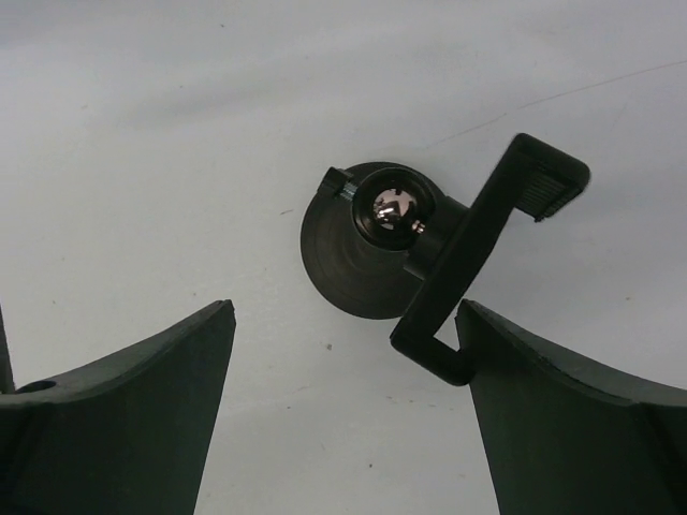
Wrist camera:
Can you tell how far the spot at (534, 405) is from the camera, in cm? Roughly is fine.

The depth is 9 cm.

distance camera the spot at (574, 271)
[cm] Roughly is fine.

The camera is 30 cm from the spot at (574, 271).

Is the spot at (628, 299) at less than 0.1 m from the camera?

no

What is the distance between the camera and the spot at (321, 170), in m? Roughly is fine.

0.31 m.

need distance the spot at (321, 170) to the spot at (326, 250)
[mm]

About 62 mm.

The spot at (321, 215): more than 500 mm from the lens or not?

no

